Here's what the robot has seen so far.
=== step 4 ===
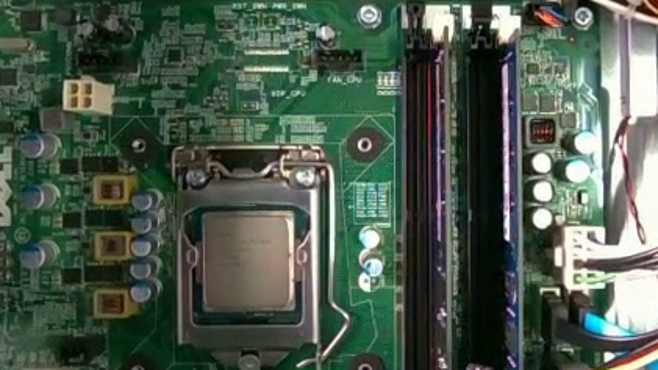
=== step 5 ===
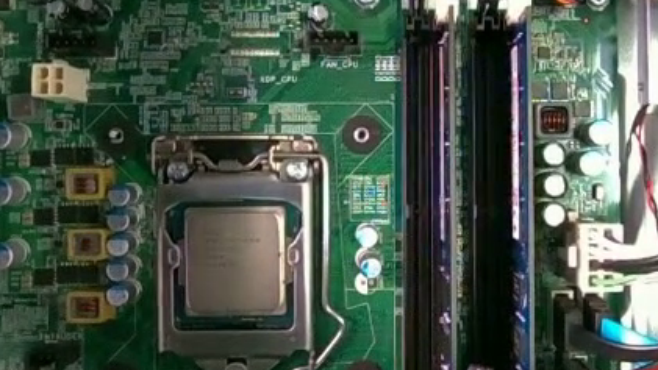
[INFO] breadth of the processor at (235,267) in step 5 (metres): 0.031
